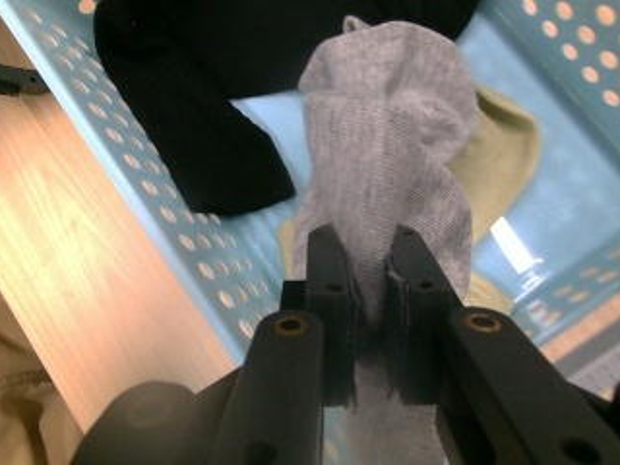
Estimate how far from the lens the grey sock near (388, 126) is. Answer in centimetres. 8.9 centimeters.
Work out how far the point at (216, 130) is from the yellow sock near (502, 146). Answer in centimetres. 15.5 centimeters.
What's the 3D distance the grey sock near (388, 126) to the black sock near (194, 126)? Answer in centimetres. 16.9 centimeters.
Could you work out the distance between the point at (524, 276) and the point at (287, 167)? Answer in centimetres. 14.3 centimeters.
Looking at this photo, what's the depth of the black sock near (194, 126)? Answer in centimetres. 23.4 centimeters.
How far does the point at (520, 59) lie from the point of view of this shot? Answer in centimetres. 22.4 centimeters.
